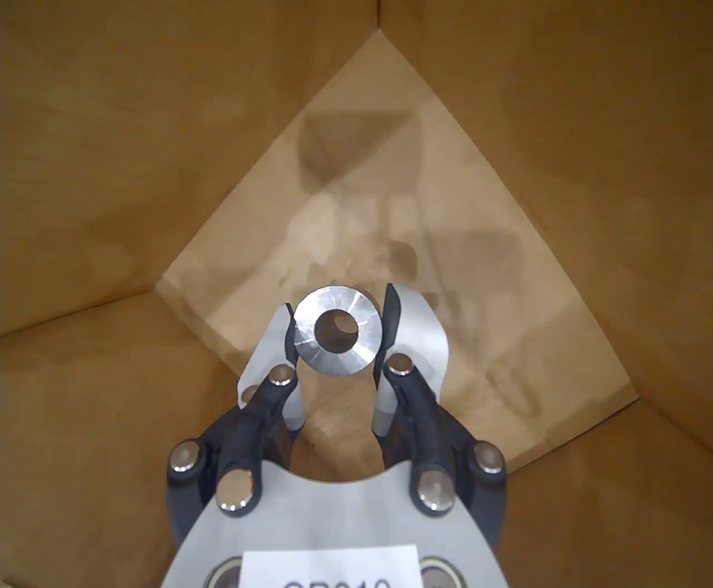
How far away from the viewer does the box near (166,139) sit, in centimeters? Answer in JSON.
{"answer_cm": 9.9}
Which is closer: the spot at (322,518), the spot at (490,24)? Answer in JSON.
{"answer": "spot at (322,518)"}
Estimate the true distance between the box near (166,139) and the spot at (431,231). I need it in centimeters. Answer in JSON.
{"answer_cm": 14.0}
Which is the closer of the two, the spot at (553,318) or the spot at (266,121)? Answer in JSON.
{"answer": "spot at (266,121)"}
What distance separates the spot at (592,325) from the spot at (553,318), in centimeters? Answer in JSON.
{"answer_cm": 2.6}
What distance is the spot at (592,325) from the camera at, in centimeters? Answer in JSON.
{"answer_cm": 16.7}
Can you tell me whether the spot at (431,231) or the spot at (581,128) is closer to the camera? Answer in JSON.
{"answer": "spot at (581,128)"}
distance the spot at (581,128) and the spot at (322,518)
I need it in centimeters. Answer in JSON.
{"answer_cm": 12.7}
